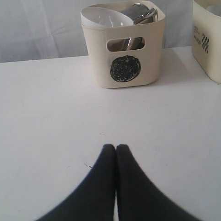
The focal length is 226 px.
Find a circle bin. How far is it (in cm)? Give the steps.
Location: (150, 60)
Opposite edges: (87, 48), (162, 39)
Span in pixels = sqrt((162 - 87)^2 + (48 - 39)^2) = 76 px
Physical span ≈ 17.9 cm
Depth = focal length * physical span / span in pixels = 226 * 17.9 / 76 = 53.2 cm
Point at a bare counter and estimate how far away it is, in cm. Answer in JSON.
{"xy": [35, 115], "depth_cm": 50.2}
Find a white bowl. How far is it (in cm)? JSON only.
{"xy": [104, 15], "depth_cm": 59.9}
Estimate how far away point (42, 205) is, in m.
0.309
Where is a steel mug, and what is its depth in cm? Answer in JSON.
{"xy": [136, 11], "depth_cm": 58.5}
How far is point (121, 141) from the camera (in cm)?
38.1
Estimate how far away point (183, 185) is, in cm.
31.9
